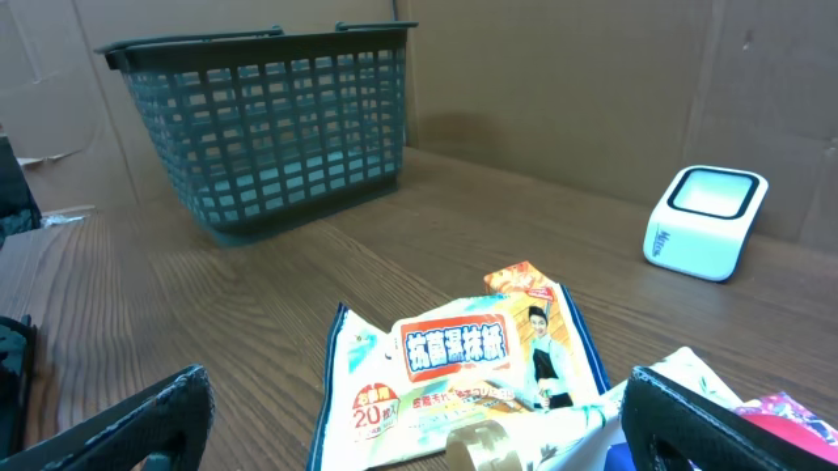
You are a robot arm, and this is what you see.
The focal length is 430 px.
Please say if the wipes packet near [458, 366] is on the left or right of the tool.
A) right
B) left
A
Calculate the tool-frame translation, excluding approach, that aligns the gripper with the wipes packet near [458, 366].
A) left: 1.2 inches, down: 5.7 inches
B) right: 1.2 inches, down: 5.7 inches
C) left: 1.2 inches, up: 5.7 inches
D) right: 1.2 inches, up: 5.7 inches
B
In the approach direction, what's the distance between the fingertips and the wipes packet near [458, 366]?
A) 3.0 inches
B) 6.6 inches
B
